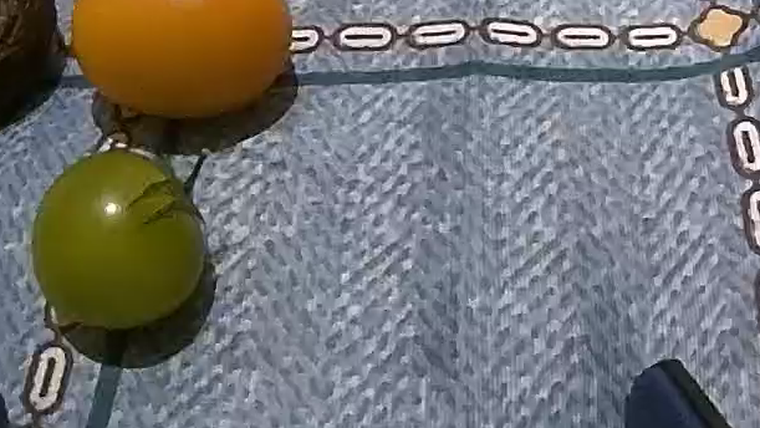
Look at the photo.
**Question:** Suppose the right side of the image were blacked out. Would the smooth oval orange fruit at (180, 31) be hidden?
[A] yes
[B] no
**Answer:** B

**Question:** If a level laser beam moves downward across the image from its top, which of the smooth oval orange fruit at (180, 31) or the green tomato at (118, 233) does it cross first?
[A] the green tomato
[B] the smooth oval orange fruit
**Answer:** B

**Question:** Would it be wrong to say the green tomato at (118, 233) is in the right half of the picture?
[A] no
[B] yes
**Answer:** B

